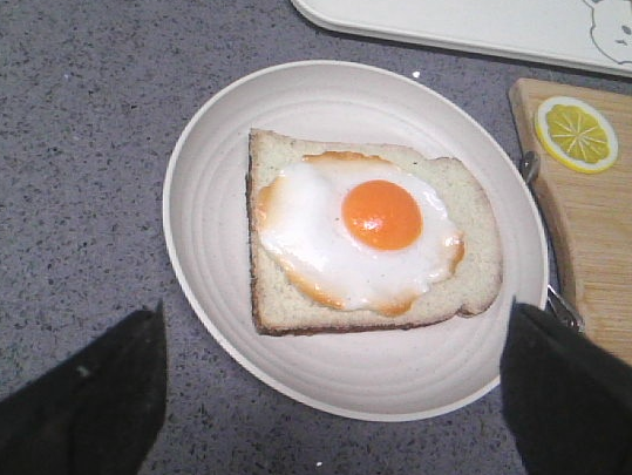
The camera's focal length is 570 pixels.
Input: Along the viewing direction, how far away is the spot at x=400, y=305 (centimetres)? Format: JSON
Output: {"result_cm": 27.3}
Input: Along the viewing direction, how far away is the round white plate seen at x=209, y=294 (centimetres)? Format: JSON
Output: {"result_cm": 25.9}
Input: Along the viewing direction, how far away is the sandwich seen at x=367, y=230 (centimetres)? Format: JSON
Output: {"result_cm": 28.0}
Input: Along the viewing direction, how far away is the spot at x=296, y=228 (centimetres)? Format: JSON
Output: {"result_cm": 27.1}
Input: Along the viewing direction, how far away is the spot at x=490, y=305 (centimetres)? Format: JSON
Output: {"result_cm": 29.6}
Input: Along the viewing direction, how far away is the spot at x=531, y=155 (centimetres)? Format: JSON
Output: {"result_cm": 35.4}
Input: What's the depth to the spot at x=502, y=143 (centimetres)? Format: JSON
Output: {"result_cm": 36.9}
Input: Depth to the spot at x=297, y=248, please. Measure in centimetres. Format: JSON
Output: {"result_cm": 26.7}
